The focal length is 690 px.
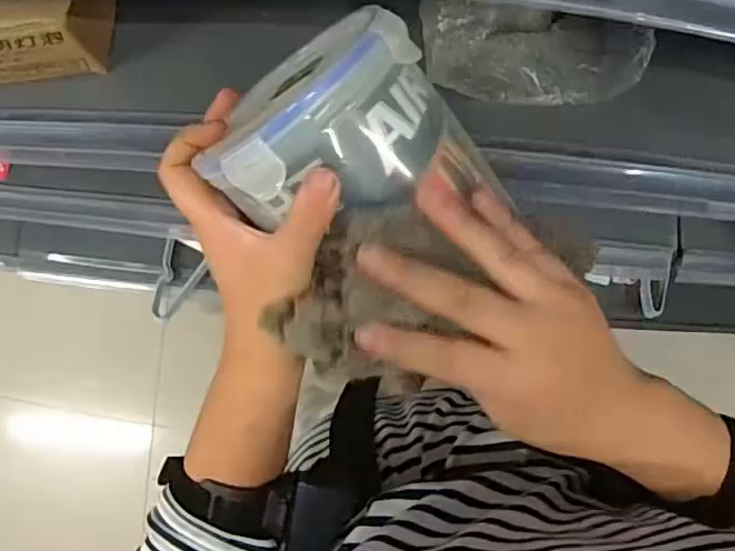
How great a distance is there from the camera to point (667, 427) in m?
0.32

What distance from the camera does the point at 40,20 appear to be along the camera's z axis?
1.510 feet

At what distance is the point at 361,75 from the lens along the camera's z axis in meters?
0.30

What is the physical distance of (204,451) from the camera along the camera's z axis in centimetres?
35.3

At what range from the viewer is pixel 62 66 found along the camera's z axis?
520 mm

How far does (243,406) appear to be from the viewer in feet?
1.13

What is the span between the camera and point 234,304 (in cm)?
34.4
